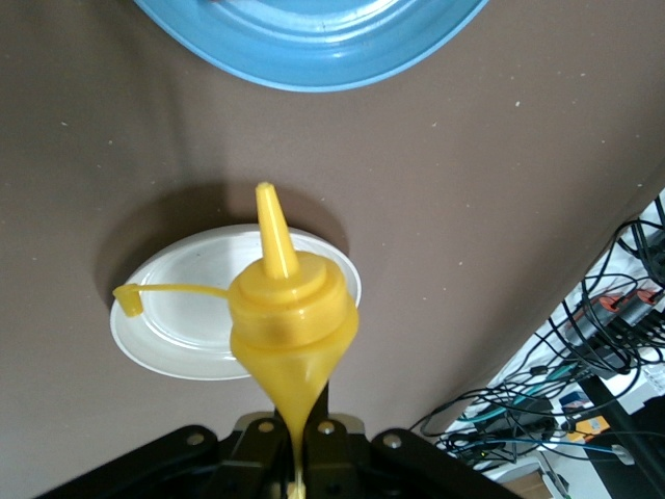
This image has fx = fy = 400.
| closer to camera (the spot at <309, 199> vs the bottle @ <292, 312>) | The bottle @ <292, 312>. |
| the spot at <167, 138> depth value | 23.2 centimeters. |
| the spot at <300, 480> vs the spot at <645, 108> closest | The spot at <300, 480>. |
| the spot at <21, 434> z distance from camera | 40.8 centimeters. |
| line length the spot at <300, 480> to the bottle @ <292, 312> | 5.4 centimeters. |
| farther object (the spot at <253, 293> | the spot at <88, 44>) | The spot at <88, 44>. |
